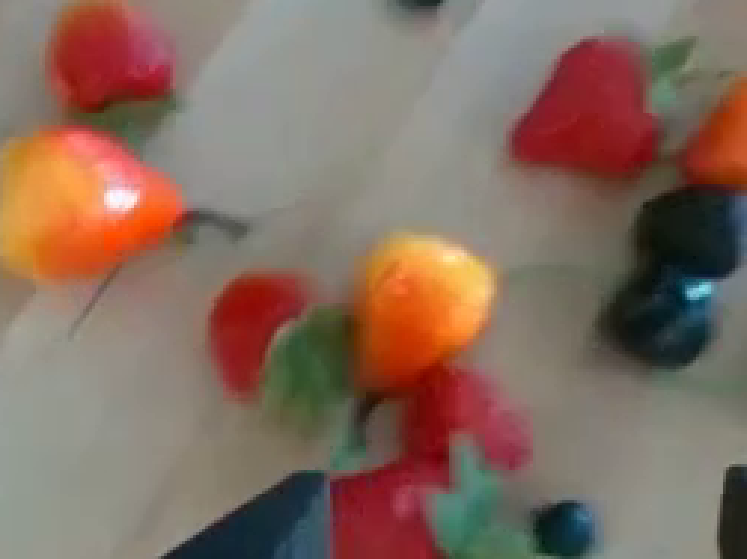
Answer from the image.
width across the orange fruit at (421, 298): 0.026 metres
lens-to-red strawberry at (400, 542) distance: 0.176 metres
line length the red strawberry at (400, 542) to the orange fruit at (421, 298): 0.048 metres
